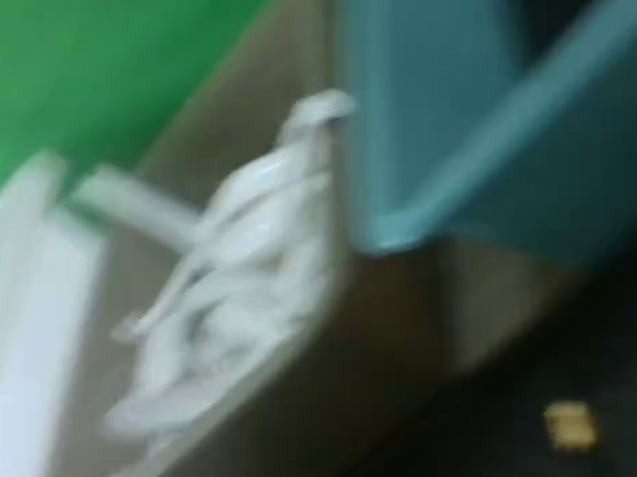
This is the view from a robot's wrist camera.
> From this vantage point, how far off is pixel (186, 357)? Reply in plain English.
Close to 64.7 centimeters.
> Depth check: is pixel (247, 395) in front of pixel (443, 299) from the camera's point of view? Yes or no?
Yes.
> Estimate the camera's range to pixel (506, 337). Reply in plain English.
Pixel (506, 337) sits about 50.4 centimeters away.
> Along the viewing direction, how far away is pixel (10, 157)? Reply in plain English.
Depth: 78.1 centimeters.
> Can you tell how far pixel (525, 98) is from the camera? Reply in plain English.
Somewhere near 38.8 centimeters.
